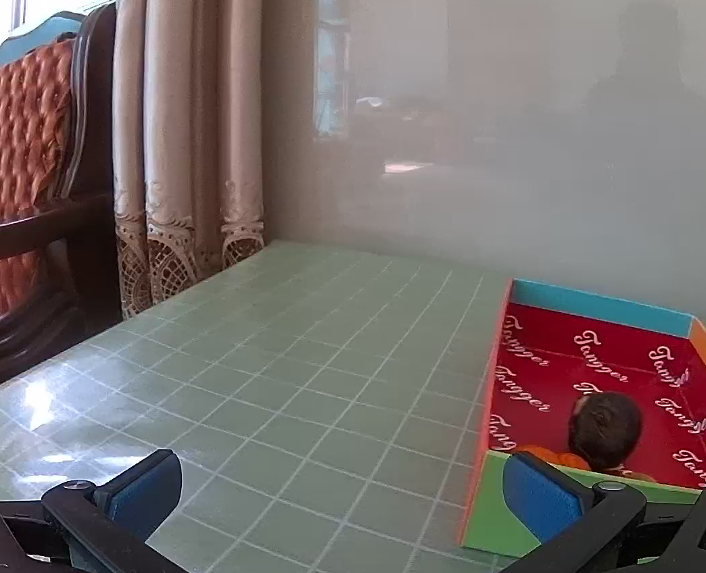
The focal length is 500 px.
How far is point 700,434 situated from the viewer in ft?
0.93

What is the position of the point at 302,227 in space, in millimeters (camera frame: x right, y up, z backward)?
(-73, 87, -735)

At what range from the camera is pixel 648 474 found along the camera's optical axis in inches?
9.82

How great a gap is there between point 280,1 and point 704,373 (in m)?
0.69

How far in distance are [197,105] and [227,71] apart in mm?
61

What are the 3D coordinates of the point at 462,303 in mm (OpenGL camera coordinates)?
(109, -16, -496)

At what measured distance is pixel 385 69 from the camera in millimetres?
624

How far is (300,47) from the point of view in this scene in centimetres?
65.9

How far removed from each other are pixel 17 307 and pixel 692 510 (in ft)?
2.62

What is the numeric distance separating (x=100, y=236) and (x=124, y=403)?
47.4 centimetres

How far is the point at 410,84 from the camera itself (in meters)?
0.62

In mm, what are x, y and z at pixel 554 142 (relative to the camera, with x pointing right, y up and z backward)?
(244, 180, -566)

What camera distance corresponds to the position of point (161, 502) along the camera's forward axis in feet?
0.36

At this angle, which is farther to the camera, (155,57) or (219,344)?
(155,57)

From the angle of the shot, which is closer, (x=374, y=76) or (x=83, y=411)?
(x=83, y=411)

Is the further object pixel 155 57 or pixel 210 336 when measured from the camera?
pixel 155 57

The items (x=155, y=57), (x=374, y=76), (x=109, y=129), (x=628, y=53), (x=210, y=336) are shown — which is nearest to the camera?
(x=210, y=336)

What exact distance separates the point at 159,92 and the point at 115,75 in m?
0.08

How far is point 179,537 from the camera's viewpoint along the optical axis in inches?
7.88

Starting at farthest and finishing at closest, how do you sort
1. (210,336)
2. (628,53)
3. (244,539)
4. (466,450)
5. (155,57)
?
1. (155,57)
2. (628,53)
3. (210,336)
4. (466,450)
5. (244,539)

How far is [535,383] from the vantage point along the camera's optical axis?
348 millimetres

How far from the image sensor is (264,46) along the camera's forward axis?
26.76 inches

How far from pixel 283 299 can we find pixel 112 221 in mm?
377
